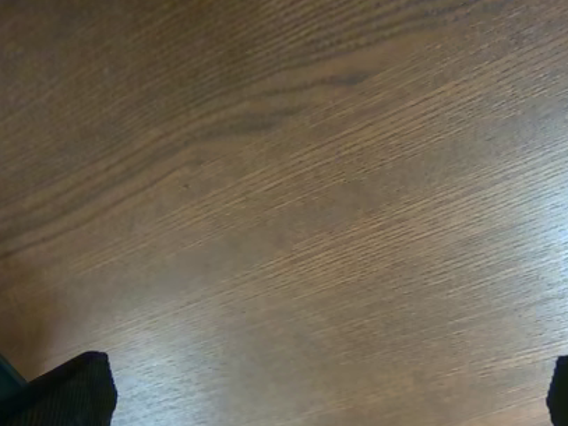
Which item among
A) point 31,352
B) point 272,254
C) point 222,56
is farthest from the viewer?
point 31,352

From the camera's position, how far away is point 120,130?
0.252 m

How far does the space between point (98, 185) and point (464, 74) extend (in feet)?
0.673

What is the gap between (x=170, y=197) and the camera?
0.858 ft

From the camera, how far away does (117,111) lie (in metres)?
0.248

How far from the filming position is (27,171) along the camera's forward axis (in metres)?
0.275

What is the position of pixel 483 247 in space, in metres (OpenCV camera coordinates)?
(0.107, 0.019, 0.233)

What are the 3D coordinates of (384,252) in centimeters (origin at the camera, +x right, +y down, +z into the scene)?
(5.6, 2.2, 24.6)

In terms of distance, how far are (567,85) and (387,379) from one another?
0.639ft

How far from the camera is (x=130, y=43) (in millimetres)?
233

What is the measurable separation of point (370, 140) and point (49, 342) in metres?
0.259

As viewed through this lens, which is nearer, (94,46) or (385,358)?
(94,46)

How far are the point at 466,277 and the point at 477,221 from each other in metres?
0.034

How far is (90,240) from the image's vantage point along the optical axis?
0.284m

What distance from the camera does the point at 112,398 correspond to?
0.101 m

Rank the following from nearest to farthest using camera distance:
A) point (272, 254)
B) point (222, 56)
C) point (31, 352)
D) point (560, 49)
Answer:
point (560, 49)
point (222, 56)
point (272, 254)
point (31, 352)

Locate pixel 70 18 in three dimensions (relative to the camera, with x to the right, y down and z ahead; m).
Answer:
(-0.105, -0.096, 0.235)

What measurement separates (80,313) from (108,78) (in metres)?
0.156

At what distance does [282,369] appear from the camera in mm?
293

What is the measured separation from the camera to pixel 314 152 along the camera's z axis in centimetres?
23.3

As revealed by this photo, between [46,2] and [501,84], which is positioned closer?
[501,84]

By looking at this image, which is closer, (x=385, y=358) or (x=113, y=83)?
(x=113, y=83)
